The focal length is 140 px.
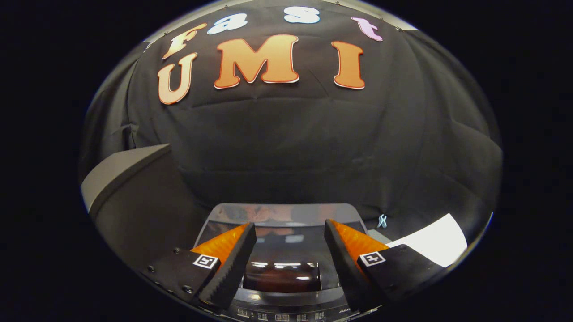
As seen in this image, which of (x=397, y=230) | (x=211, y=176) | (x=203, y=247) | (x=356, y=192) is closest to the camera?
(x=203, y=247)

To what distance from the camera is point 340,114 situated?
0.60 metres

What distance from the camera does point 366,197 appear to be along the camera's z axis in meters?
0.89

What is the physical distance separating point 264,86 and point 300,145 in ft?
1.17

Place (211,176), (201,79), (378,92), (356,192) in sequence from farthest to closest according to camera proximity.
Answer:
(356,192) → (211,176) → (378,92) → (201,79)

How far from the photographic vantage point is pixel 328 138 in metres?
0.66

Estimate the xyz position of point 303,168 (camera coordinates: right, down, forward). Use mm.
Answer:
(67, 29, 740)

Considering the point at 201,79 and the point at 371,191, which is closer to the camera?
the point at 201,79

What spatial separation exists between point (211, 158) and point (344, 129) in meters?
0.70

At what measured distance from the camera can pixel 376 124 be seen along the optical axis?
0.63 metres

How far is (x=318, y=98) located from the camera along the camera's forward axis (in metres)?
0.57

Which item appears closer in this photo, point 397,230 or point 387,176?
point 387,176

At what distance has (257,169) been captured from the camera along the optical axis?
73.3 centimetres

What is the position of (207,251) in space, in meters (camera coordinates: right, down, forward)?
(-0.064, 0.078, 0.076)

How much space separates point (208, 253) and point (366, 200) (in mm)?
1052

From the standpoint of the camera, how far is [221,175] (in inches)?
29.36

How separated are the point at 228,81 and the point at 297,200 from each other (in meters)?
0.83

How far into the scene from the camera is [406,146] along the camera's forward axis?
0.69 metres

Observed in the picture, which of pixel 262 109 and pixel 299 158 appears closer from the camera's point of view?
pixel 262 109

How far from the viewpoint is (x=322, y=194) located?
0.84 metres

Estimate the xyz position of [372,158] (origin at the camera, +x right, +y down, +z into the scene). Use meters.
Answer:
(0.468, -0.035, 0.728)

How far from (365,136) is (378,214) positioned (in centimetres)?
88.1

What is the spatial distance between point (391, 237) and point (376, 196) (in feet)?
2.41
